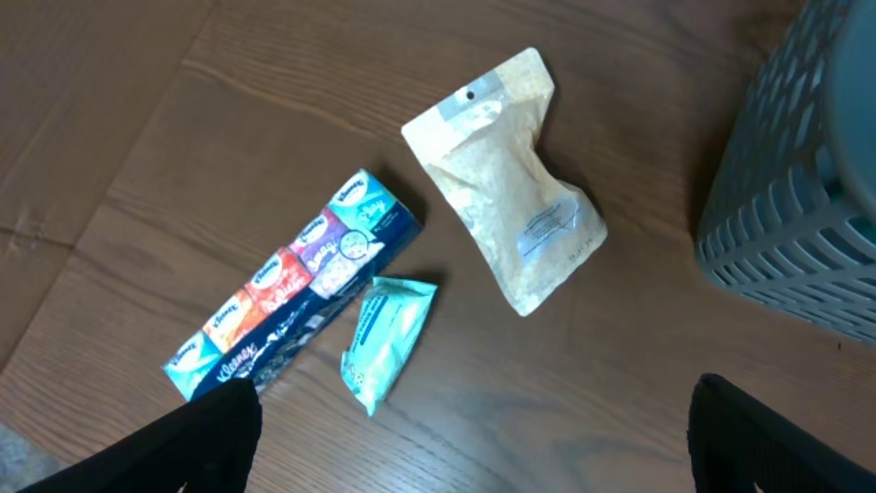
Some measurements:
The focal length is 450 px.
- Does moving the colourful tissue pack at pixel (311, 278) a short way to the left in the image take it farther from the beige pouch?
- Yes
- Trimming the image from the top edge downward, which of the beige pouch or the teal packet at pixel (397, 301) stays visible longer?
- The teal packet
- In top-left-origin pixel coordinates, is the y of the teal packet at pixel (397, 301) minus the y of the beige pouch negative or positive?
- Positive
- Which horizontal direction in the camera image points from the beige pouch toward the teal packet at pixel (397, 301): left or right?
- Left
